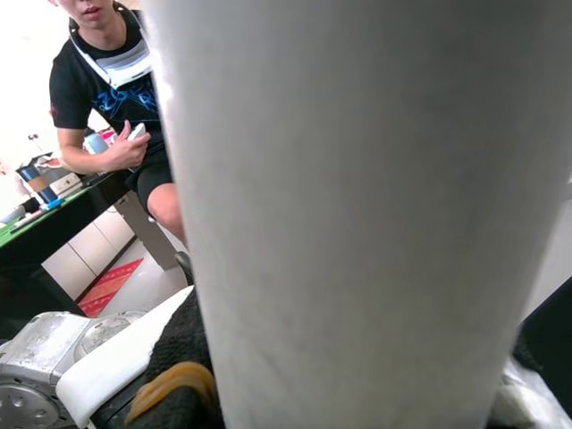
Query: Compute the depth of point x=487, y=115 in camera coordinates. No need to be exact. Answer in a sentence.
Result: I'd estimate 43 mm.
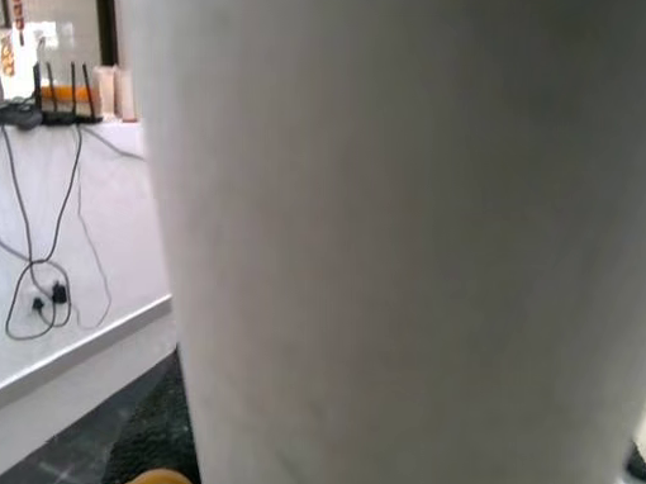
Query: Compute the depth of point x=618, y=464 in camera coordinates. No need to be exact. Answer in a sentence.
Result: I'd estimate 64 mm.
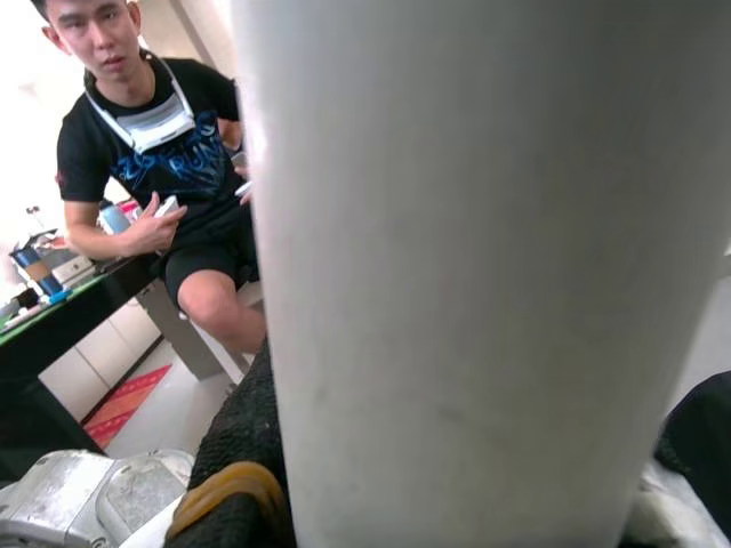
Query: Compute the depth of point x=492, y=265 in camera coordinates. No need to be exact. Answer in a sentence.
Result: I'd estimate 48 mm.
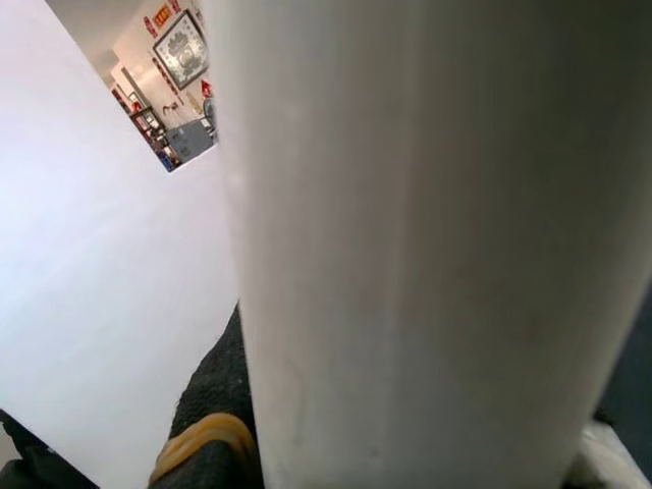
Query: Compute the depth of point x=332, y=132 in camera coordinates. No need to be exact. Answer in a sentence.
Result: I'd estimate 46 mm.
